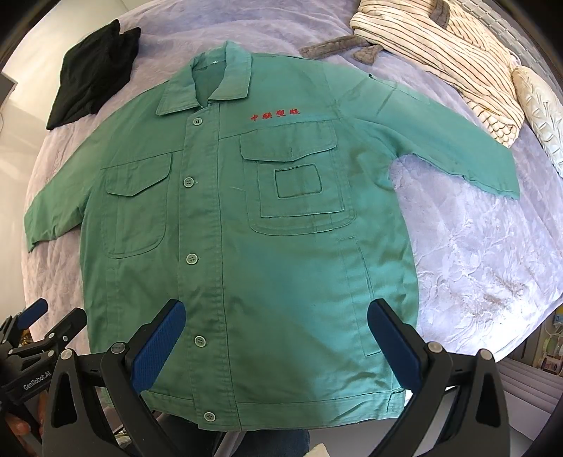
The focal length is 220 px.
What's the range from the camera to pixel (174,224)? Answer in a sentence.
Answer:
From the lens, pixel (174,224) is about 27.3 cm away.
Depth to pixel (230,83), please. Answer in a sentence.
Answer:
The distance between the lens and pixel (230,83) is 29.7 cm.
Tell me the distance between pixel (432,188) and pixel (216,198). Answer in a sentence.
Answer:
The actual distance between pixel (432,188) and pixel (216,198) is close to 30.8 cm.
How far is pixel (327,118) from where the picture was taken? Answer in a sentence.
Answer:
From the lens, pixel (327,118) is about 27.1 cm away.
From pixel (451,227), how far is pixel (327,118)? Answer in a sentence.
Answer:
The 3D distance between pixel (451,227) and pixel (327,118) comes to 24.2 cm.
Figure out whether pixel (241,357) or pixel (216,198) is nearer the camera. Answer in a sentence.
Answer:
Depth-wise, of pixel (216,198) and pixel (241,357), the nearer is pixel (241,357).
